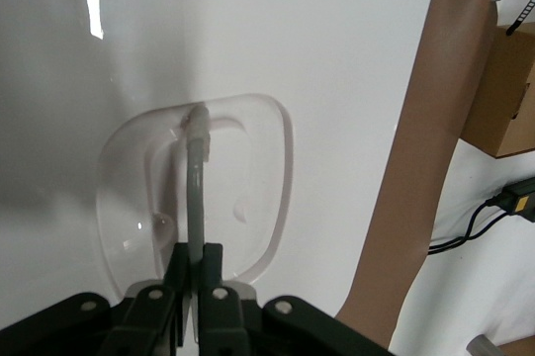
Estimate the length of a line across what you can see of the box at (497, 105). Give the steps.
Real size ≈ 17.1 cm
Endpoints: (497, 28), (497, 156)
Size in the image = 156 - 28 = 128 px
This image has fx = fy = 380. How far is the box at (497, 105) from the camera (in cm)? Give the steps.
Depth = focal length · real size / size in the image = 380 · 17.1 / 128 = 50.8 cm
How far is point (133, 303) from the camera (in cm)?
11.7
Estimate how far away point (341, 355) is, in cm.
9.1
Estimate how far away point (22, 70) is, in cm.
16.0
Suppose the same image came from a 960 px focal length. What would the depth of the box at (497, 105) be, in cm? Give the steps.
Depth = focal length · real size / size in the image = 960 · 17.1 / 128 = 128.2 cm
